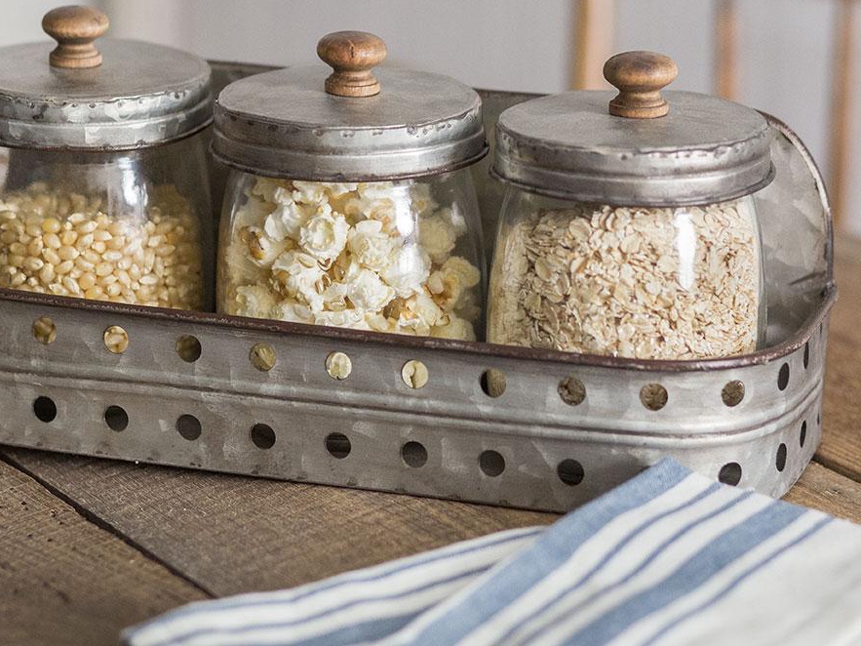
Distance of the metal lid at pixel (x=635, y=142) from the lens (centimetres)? 77.6 cm
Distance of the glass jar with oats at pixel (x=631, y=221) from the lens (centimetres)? 78.0 cm
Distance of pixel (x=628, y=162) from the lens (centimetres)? 76.8 cm
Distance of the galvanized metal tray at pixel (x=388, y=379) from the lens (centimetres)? 80.6 cm
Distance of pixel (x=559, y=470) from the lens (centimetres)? 79.9 cm
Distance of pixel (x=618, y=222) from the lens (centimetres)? 78.0 cm
